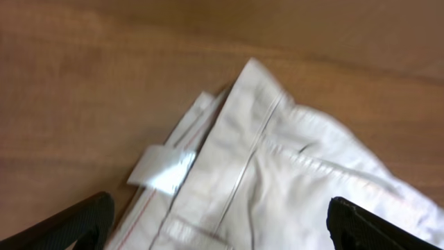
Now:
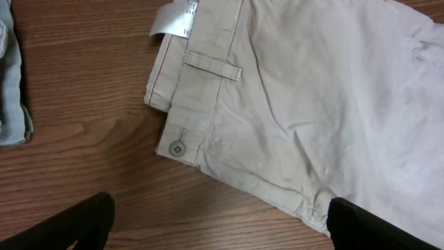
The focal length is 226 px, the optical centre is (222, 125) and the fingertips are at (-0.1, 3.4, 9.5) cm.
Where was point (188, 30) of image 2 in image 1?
[177, 186]
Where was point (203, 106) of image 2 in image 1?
out of view
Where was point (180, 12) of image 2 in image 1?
[173, 161]
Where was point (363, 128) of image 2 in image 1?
out of view
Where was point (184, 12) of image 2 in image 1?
[178, 163]
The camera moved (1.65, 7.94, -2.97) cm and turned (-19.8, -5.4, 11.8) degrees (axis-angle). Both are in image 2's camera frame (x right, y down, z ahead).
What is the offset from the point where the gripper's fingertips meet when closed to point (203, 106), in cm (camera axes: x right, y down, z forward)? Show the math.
Match in image 1: out of view, so can't triangulate
Estimated depth ≈ 24.5 cm
Right of the camera = (x - centre x) × depth / focal length = (203 - 222) × 24.5 / 226 = -2.1 cm
Down from the camera = (y - centre y) × depth / focal length = (106 - 125) × 24.5 / 226 = -2.1 cm
From the fingertips = (right, down, depth) - fingertips = (-2.1, -2.1, 24.5) - (-0.1, 3.4, 9.5) = (-2.0, -5.5, 15.0) cm
If I closed now, would that point be between the fingertips? no
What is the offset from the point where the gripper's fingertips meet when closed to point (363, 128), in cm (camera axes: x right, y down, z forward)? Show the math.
Match in image 1: out of view, so can't triangulate
Estimated depth ≈ 26.3 cm
Right of the camera ≈ 16.6 cm
Down from the camera ≈ 0.4 cm
From the fingertips = (right, down, depth) - fingertips = (16.6, 0.4, 26.3) - (-0.1, 3.4, 9.5) = (16.7, -3.0, 16.8) cm
If I closed now, would that point be between the fingertips? no
